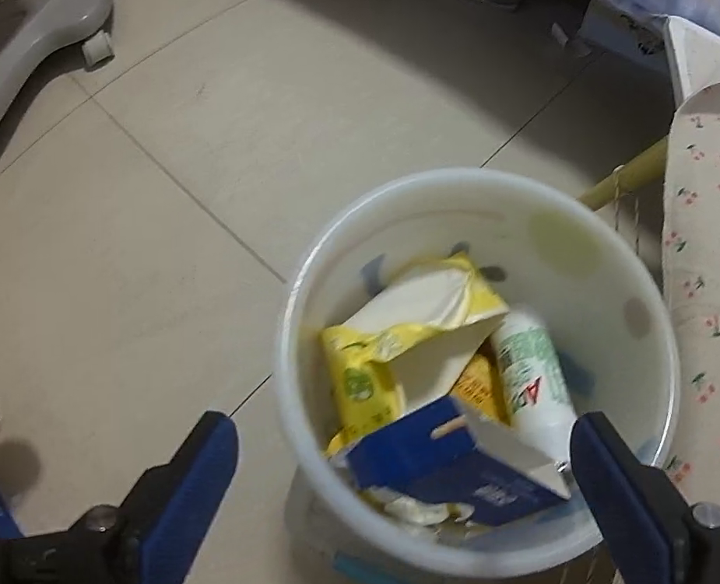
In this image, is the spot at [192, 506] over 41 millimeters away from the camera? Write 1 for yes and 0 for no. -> 1
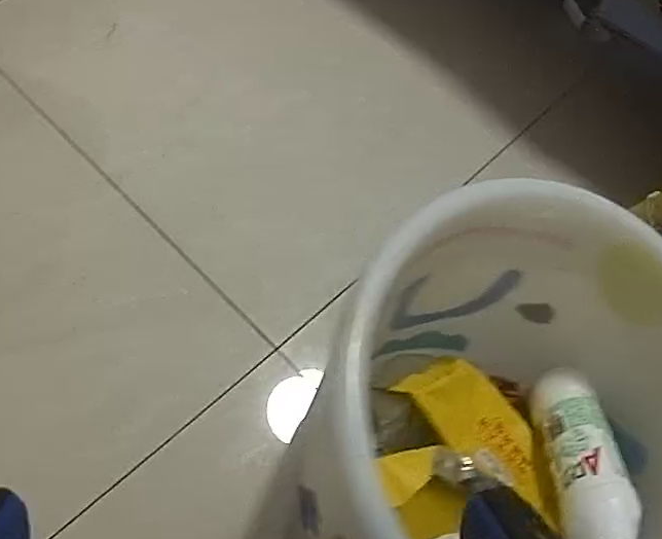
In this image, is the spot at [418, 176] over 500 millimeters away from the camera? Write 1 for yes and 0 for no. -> 1
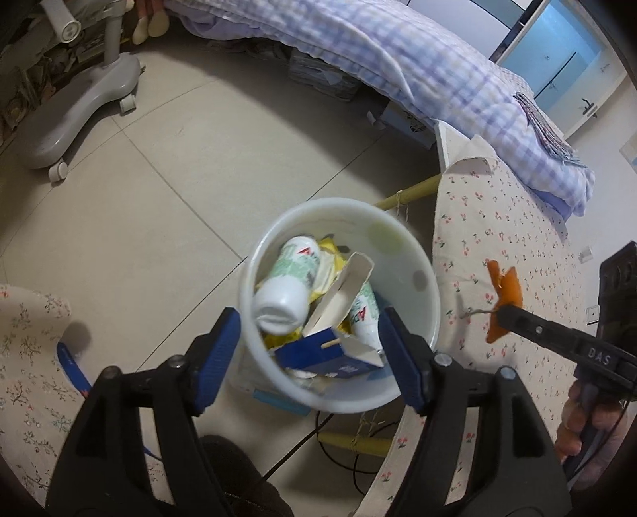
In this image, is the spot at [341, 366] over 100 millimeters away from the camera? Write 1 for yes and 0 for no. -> 1
